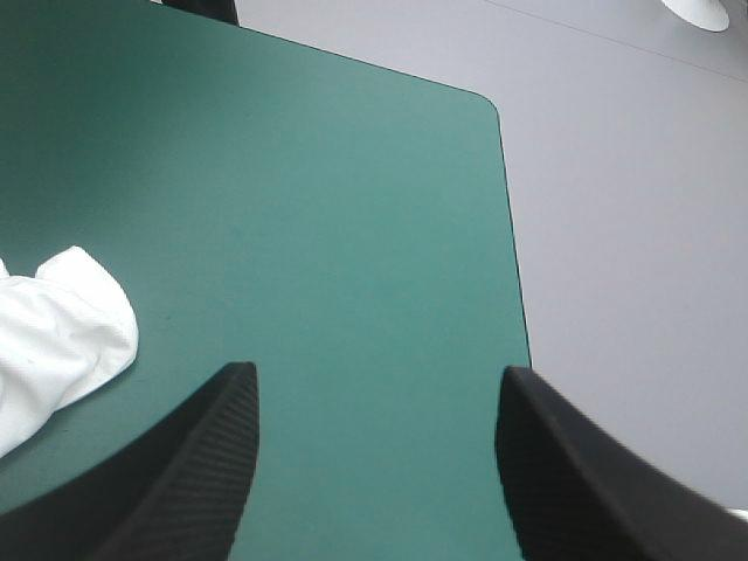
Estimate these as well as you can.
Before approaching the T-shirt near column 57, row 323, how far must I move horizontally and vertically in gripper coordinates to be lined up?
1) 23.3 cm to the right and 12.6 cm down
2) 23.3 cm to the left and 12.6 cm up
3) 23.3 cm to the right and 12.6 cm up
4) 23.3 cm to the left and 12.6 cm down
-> 4) 23.3 cm to the left and 12.6 cm down
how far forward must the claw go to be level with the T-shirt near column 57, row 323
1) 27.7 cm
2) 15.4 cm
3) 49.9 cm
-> 1) 27.7 cm
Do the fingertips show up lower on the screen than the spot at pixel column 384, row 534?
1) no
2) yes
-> 1) no
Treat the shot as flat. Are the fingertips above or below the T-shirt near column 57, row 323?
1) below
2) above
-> 1) below
